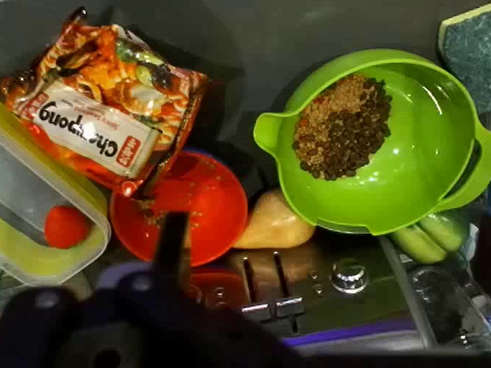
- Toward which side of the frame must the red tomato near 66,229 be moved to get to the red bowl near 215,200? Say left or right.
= right
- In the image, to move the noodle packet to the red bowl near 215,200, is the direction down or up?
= down
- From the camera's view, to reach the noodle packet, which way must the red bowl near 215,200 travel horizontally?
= left
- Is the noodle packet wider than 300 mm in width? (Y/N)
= N
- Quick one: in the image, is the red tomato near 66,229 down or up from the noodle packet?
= down
